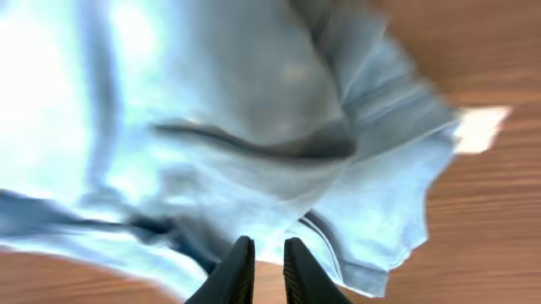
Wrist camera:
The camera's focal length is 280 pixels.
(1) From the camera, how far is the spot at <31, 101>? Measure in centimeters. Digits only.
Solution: 13.1
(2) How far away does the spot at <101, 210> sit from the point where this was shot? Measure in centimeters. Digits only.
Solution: 16.9
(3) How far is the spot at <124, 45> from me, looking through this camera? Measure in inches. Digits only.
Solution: 4.4
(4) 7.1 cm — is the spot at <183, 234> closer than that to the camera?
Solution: no
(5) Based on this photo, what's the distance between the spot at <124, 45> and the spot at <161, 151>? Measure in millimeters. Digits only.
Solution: 52
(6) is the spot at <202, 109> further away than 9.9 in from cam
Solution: no
